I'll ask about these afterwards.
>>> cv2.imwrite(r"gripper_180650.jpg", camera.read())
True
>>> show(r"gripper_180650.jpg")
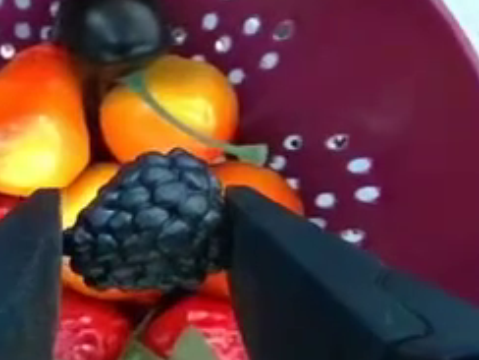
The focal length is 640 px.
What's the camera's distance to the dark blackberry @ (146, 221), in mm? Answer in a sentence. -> Measured from the camera, the dark blackberry @ (146, 221) is 99 millimetres away.
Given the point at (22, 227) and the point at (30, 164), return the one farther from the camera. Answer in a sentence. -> Measured from the camera, the farther of the point at (22, 227) and the point at (30, 164) is the point at (30, 164).
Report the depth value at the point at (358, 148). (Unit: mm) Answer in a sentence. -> The distance between the lens and the point at (358, 148) is 152 millimetres.
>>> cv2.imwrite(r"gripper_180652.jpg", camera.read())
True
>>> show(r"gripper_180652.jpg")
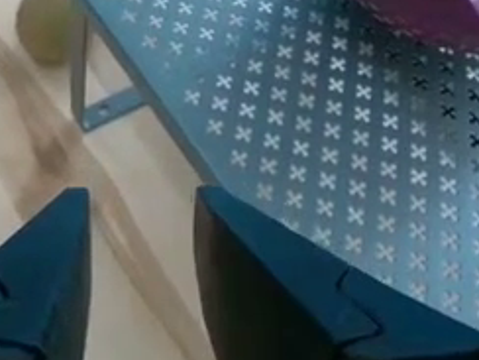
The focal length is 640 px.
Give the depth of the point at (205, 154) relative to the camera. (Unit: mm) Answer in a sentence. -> The picture puts the point at (205, 154) at a depth of 250 millimetres.
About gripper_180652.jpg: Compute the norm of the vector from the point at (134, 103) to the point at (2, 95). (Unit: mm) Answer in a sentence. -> distance from the point at (134, 103) to the point at (2, 95) is roughly 86 millimetres
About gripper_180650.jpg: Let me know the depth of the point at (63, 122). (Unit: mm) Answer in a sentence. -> The distance from the camera to the point at (63, 122) is 134 millimetres.
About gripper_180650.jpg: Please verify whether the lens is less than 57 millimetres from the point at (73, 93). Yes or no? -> no
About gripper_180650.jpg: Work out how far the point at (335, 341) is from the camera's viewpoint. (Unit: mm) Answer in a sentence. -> The camera's distance to the point at (335, 341) comes out to 75 millimetres.
